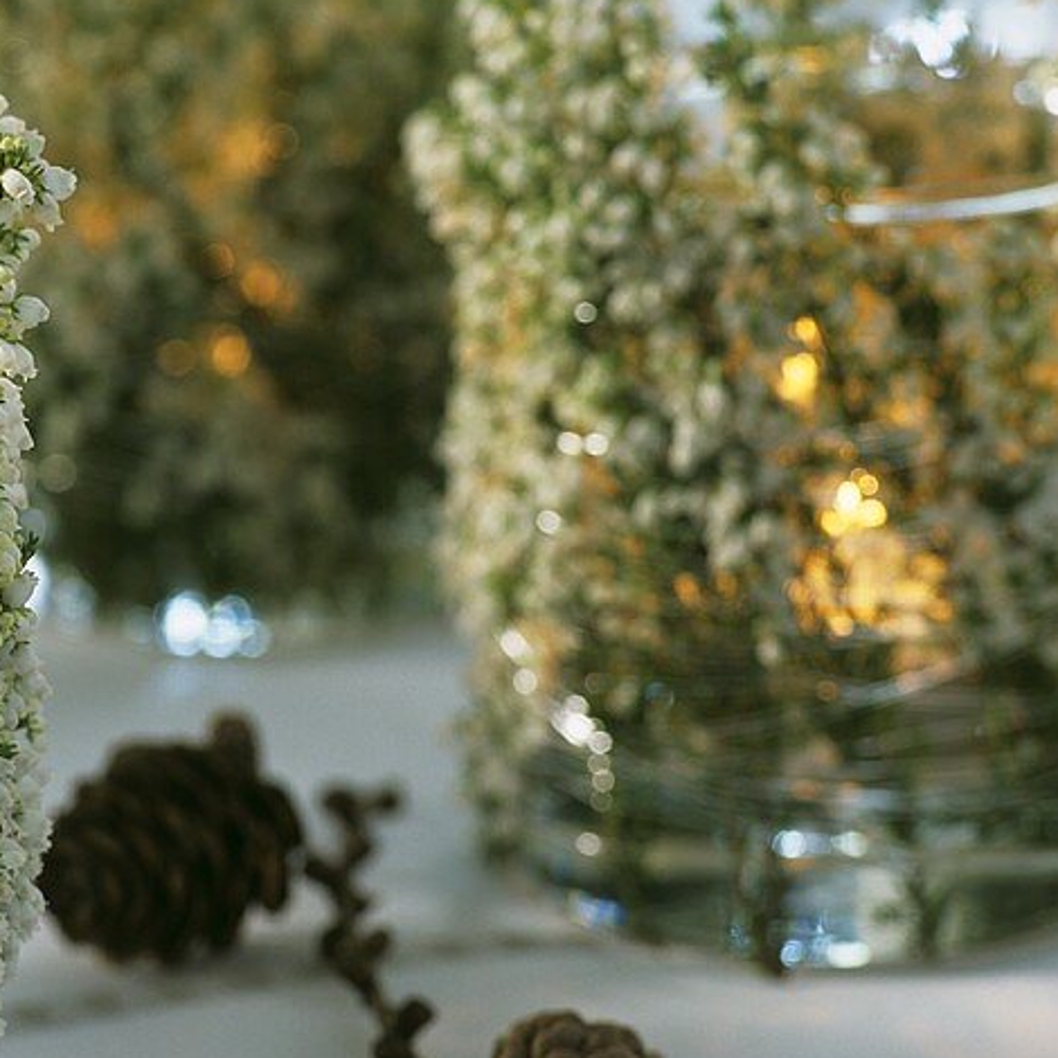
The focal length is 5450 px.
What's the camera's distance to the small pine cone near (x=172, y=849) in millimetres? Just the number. 524
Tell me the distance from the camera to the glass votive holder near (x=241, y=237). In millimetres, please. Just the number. 601
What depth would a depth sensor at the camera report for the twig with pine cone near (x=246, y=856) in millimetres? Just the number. 527
